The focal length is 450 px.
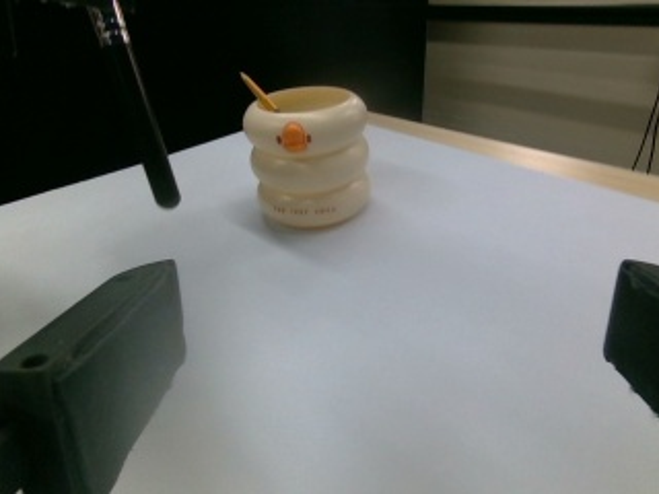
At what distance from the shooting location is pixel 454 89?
160.6cm

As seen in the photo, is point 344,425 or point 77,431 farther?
point 344,425

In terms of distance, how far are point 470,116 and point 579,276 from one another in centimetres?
145.1

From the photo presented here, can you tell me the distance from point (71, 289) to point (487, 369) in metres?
0.300

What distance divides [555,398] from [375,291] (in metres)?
0.126

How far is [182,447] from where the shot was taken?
21.7 cm

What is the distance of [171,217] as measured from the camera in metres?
0.427

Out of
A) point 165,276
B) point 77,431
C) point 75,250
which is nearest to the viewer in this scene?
point 77,431

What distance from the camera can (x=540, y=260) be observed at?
30.8 centimetres

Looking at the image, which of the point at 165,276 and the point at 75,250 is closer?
the point at 165,276

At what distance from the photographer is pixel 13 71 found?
68.1cm

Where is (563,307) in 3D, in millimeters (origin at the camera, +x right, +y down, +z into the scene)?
(144, 37, 266)

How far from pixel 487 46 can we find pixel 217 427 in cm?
155.6

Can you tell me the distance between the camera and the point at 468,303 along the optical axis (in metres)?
0.280

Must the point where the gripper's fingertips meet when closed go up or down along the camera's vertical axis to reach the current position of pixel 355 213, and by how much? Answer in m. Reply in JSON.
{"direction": "up", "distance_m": 0.037}

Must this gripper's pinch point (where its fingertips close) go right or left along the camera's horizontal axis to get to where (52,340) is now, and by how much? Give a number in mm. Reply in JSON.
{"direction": "left", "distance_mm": 53}

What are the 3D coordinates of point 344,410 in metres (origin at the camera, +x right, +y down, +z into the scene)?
(0.008, 0.082, 0.223)

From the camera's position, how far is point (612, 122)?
128.3cm

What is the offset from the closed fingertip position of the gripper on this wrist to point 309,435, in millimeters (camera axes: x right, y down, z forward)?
(-24, 82, 103)

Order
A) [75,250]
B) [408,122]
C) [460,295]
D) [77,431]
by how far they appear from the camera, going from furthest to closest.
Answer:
[408,122], [75,250], [460,295], [77,431]

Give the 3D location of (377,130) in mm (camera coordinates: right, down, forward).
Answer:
(63, -150, 574)

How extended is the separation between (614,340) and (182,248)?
341 mm

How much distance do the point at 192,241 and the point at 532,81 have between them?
1.382 meters

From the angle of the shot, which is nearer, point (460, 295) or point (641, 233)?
point (460, 295)

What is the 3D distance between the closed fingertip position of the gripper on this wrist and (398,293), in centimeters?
18.9

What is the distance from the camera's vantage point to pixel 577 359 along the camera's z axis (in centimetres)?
23.2

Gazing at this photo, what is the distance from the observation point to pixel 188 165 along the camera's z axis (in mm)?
540
